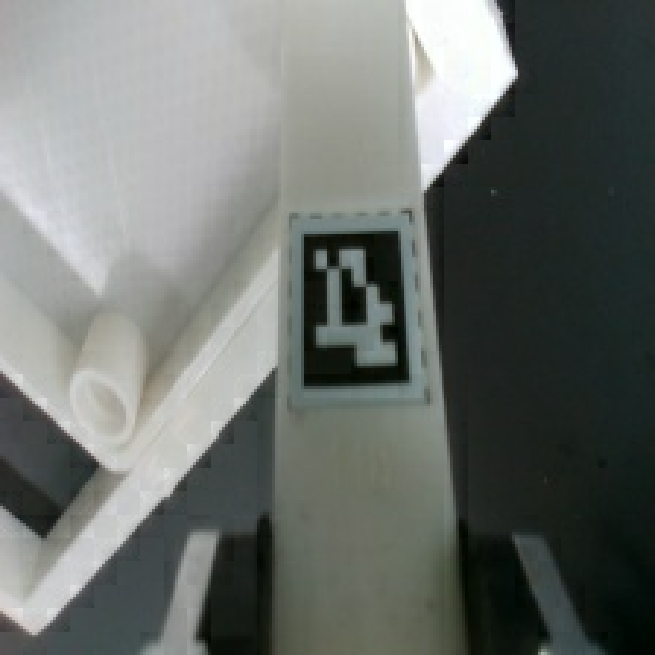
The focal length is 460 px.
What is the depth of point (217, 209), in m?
0.221
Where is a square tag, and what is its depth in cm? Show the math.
Position in the image: (355, 328)
Edge pixels: (292, 312), (418, 307)
Apparent size = √((418 - 292)² + (312 - 307)²) = 126 px
Real size ≈ 2.4 cm
Distance from the camera = focal length × real size / apparent size = 460 × 2.4 / 126 = 8.8 cm
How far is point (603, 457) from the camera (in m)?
0.287
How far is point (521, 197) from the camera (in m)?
0.216
